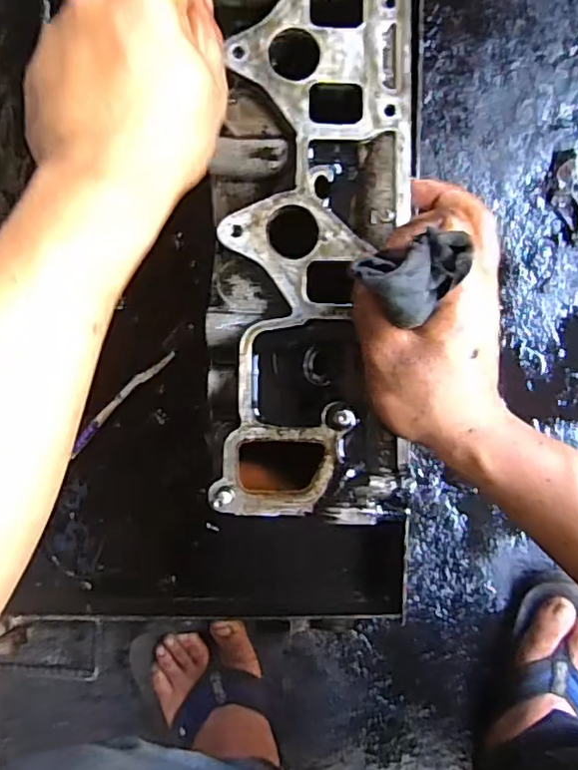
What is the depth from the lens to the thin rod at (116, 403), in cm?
60.4
